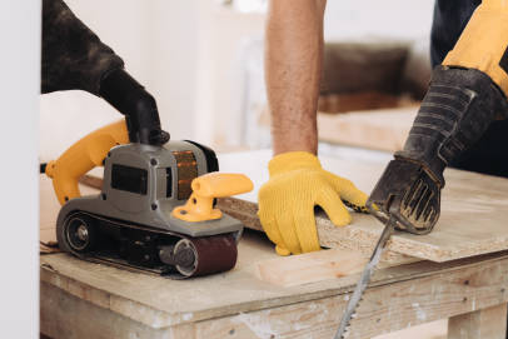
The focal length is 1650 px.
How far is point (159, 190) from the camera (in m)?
1.959
